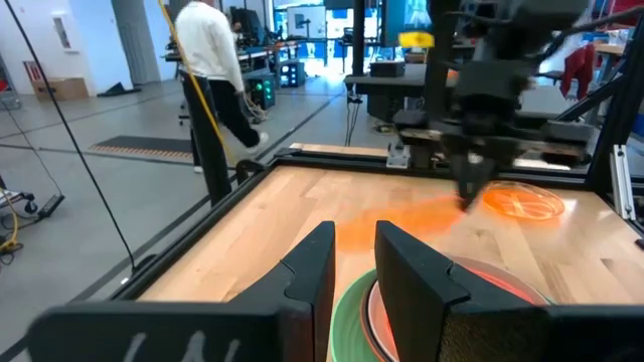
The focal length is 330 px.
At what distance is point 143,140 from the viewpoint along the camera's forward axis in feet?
12.92

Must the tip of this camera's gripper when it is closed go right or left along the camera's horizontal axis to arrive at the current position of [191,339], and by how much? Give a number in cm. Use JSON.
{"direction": "left", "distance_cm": 2.4}

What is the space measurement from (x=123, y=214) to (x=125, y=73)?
16.344 ft

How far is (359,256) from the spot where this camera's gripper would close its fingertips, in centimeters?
42.4

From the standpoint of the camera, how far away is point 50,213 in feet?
8.13

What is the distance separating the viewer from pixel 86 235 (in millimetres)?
2180

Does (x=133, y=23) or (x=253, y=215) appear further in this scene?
(x=133, y=23)

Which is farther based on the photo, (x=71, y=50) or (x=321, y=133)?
(x=71, y=50)

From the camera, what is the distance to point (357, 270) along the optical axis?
0.49m

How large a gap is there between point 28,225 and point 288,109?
3499 millimetres

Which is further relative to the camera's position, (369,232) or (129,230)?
(129,230)

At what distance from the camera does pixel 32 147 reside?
139.54 inches

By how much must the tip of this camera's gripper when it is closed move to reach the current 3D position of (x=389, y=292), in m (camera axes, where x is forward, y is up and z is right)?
(-0.021, -0.010, 0.008)

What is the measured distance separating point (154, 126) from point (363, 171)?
444.0 centimetres

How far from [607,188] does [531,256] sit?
1.082 ft

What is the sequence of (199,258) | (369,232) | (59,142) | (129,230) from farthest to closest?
(59,142), (129,230), (369,232), (199,258)

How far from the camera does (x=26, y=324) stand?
4.993ft

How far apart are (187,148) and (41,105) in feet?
12.10

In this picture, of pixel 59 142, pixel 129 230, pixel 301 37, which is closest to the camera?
pixel 129 230

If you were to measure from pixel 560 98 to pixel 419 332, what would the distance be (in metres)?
1.51

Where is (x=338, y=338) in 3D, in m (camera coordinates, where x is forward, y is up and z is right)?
(0.329, -0.157, 0.014)

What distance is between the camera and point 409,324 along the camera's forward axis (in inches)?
2.95

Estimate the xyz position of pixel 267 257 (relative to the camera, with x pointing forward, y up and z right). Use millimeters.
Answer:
(522, -118, -92)

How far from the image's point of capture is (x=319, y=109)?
5043 mm

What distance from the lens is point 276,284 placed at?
65 mm

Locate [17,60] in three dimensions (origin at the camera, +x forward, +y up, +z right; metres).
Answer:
(5.327, 2.033, -5.061)

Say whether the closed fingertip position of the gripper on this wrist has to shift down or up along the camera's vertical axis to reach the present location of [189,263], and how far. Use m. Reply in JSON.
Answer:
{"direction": "down", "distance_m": 0.107}
